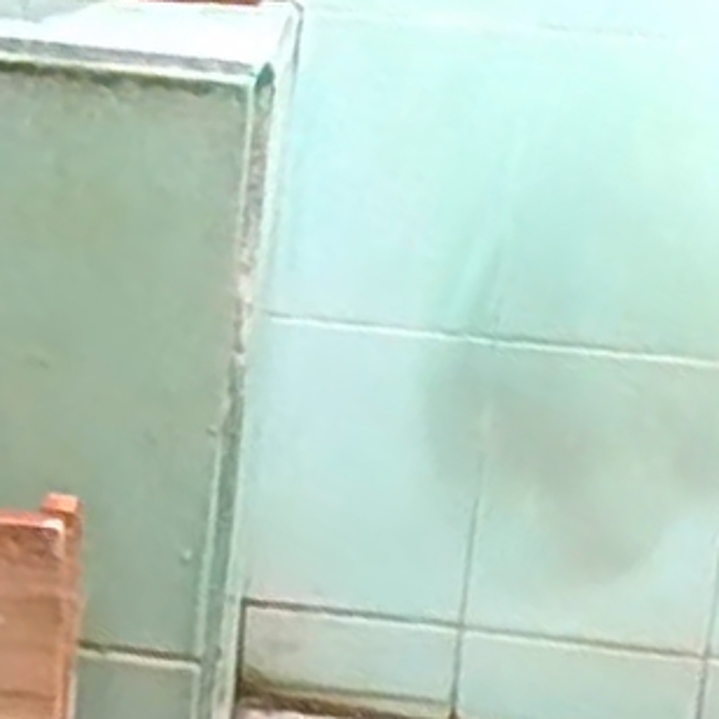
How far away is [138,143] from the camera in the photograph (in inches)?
22.80

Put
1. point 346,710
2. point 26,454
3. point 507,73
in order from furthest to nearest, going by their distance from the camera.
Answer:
point 346,710
point 507,73
point 26,454

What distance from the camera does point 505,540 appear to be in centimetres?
129.1

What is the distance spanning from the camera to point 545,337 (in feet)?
4.021

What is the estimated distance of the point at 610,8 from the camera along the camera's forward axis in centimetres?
116.2

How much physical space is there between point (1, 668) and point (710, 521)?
836 mm

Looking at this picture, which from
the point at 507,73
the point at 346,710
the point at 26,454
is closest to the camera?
the point at 26,454

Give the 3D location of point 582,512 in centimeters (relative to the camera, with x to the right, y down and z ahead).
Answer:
(18.6, 12.7, 128.6)

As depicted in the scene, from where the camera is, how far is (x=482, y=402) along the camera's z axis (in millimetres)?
1243

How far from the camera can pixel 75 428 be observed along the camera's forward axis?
2.008 ft

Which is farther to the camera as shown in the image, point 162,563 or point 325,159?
point 325,159

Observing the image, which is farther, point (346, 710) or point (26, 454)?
point (346, 710)

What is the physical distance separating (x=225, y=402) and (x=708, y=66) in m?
0.707

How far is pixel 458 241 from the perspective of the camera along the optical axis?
47.27 inches

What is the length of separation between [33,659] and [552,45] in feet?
2.463

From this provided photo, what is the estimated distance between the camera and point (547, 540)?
129.4 centimetres

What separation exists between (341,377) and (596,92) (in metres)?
0.307

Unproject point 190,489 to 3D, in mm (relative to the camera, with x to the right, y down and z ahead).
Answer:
(-71, 54, 615)

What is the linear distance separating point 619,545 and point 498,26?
17.86 inches

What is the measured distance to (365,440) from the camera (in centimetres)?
124.3

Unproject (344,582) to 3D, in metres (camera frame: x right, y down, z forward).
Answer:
(-0.015, 0.190, 1.292)

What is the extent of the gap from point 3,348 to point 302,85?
60.5 centimetres

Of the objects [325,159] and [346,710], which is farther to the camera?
[346,710]
